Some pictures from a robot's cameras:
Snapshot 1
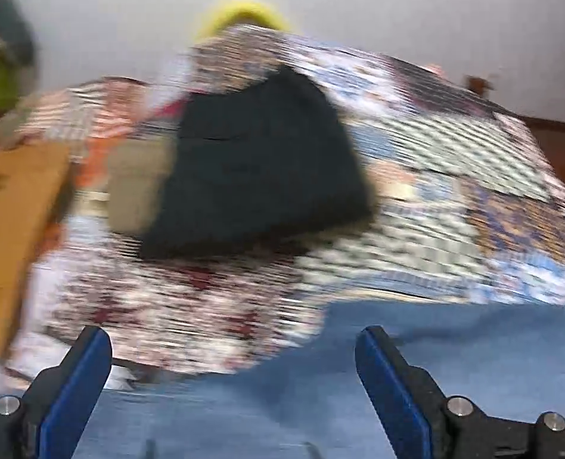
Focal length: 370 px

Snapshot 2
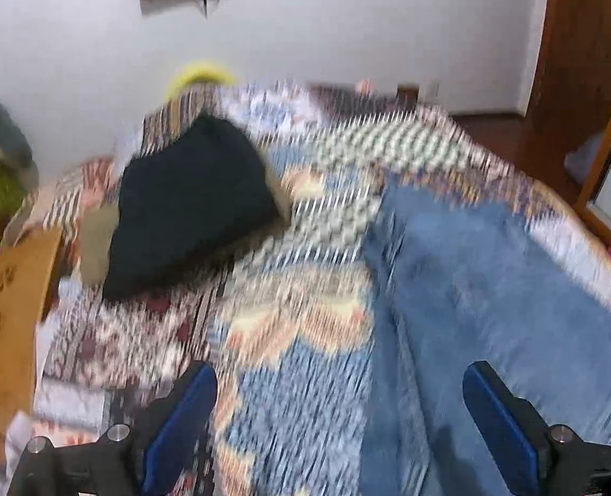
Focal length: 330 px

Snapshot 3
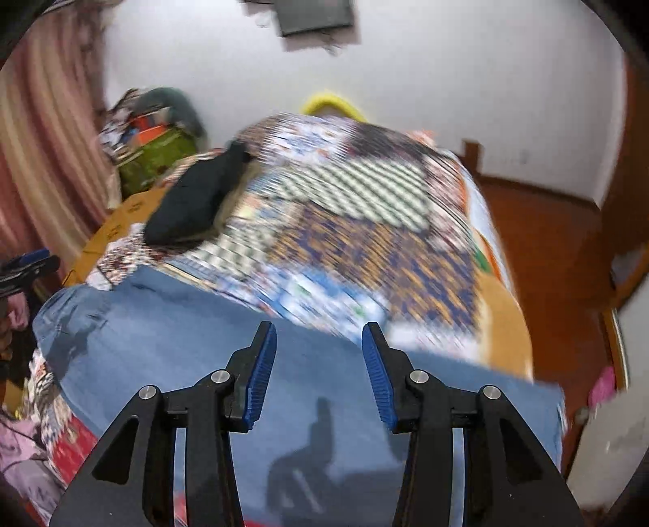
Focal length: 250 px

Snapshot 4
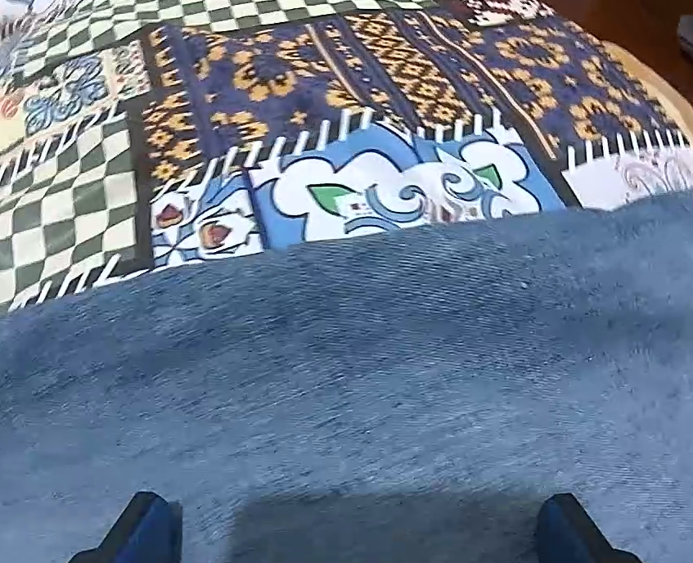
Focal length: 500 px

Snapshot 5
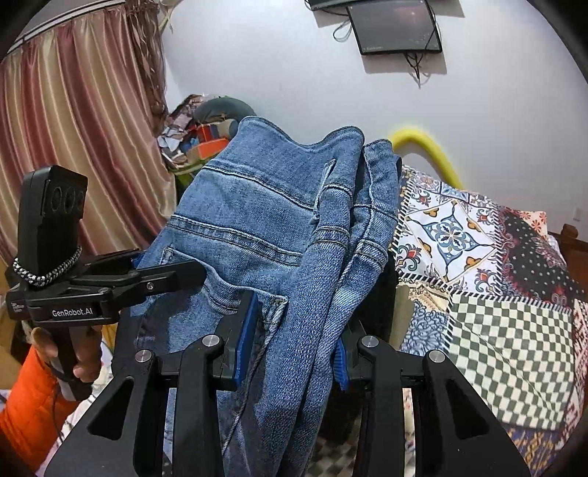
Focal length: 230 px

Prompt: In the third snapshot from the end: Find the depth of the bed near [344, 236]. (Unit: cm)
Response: That's 35.7 centimetres.

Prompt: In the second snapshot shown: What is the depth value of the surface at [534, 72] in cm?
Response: That's 167.6 centimetres.

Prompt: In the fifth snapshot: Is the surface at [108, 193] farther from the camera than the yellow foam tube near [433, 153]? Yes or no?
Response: Yes

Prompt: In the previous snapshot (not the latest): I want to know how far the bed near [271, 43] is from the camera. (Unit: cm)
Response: The camera is 25.7 centimetres from the bed near [271, 43].

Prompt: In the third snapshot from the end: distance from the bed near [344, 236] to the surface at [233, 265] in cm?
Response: roughly 16.6 centimetres

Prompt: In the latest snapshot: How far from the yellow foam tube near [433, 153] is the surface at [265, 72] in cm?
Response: Estimated: 108.0 centimetres.

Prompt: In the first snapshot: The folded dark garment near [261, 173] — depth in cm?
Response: It's roughly 37.6 centimetres from the lens.

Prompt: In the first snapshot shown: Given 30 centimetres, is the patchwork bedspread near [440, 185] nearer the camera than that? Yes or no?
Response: No

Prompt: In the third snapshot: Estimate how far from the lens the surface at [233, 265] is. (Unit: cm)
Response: 34.3 centimetres or so.

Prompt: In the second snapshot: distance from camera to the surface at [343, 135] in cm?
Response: It's about 56.5 centimetres away.

